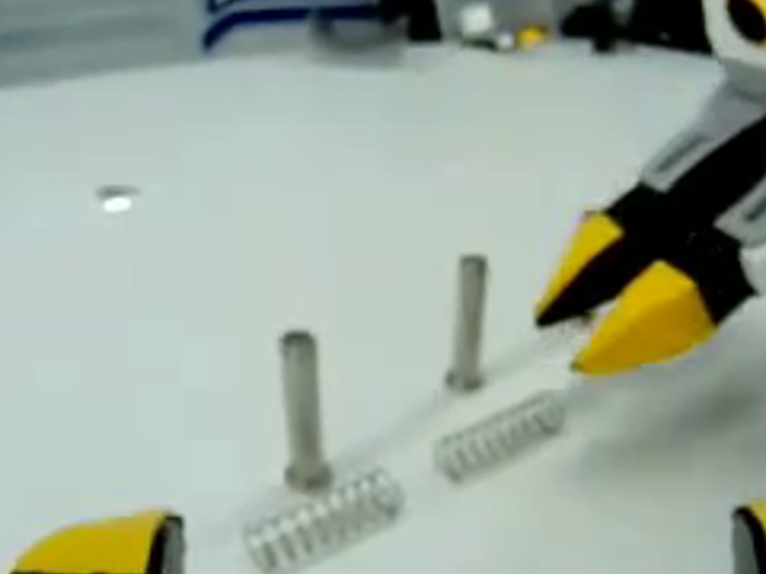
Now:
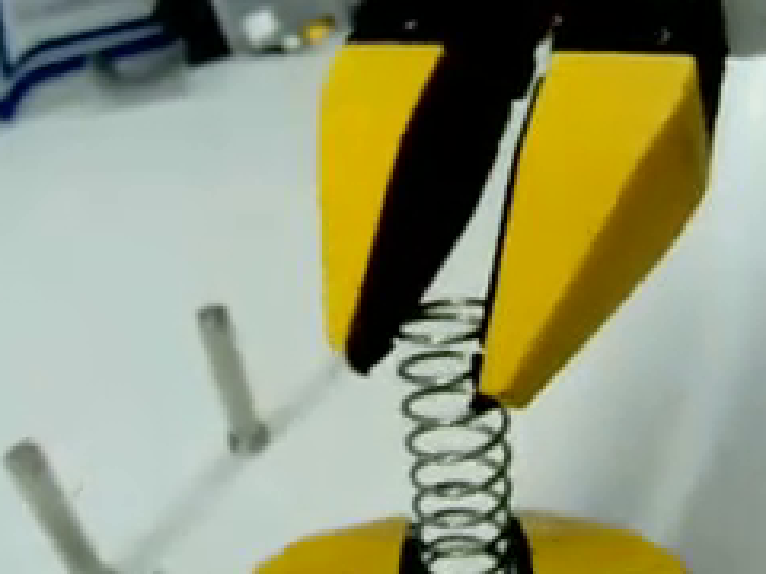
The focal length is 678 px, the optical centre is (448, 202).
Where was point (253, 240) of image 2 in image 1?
[471, 215]
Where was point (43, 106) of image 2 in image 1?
[252, 48]
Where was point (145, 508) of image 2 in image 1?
[359, 419]
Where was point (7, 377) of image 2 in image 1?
[226, 282]
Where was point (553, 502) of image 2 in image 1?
[721, 489]
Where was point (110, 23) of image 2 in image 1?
out of view
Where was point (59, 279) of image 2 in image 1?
[279, 207]
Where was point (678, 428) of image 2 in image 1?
out of view
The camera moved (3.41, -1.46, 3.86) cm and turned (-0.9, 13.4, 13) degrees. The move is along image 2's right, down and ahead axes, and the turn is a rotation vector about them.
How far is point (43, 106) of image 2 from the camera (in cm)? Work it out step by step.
Match in image 1: (252, 48)
Lens distortion: too large to triangulate
Depth ≈ 203.1 cm
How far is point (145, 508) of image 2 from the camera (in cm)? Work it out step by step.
Match in image 1: (359, 419)
Lens distortion: too large to triangulate
Depth ≈ 20.4 cm
